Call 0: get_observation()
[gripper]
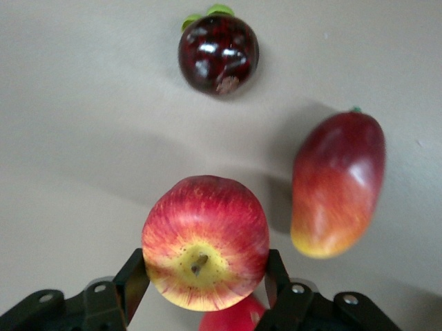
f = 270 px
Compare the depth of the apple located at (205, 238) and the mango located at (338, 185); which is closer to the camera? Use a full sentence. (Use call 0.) Of the apple located at (205, 238) and the mango located at (338, 185), the shallower in depth is the apple.
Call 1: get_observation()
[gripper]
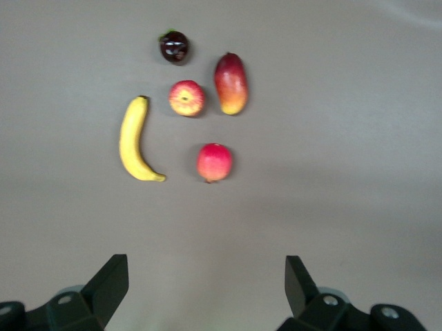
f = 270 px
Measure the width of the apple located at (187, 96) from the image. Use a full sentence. The width across the apple located at (187, 96) works out to 0.072 meters.
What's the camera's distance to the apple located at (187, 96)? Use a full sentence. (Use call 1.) The picture puts the apple located at (187, 96) at a depth of 0.534 meters.
